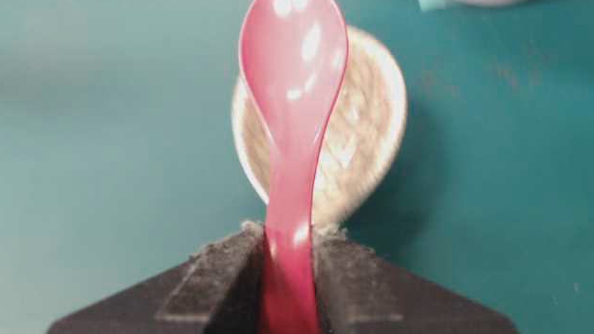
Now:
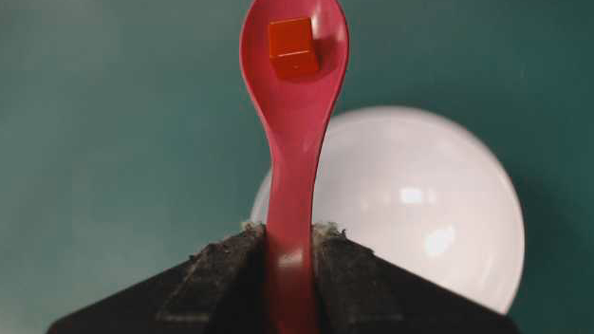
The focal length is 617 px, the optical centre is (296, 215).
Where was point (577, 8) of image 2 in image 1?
out of view
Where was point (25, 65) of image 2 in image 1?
out of view
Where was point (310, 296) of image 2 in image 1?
moved
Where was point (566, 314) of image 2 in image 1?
out of view
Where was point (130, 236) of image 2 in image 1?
out of view
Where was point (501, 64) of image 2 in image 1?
out of view
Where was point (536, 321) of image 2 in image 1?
out of view
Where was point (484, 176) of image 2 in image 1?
out of view
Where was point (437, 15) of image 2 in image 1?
out of view
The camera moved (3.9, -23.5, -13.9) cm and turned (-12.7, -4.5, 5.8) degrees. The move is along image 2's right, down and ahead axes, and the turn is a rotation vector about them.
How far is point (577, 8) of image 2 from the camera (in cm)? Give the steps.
Match in image 1: out of view, so can't triangulate
Depth ≈ 43.4 cm
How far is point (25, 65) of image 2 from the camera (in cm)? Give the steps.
Match in image 1: out of view, so can't triangulate
Depth ≈ 54.2 cm
